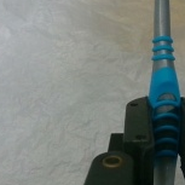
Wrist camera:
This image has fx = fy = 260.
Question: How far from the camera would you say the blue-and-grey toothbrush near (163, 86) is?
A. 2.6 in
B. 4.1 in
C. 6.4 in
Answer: B

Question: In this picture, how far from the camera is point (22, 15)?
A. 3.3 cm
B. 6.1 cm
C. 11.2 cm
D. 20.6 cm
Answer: D

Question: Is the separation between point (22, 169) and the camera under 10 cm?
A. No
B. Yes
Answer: A

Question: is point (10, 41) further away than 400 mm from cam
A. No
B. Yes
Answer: A

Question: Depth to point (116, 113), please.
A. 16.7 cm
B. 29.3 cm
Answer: A

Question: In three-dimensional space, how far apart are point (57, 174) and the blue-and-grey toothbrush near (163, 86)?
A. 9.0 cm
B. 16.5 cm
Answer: A

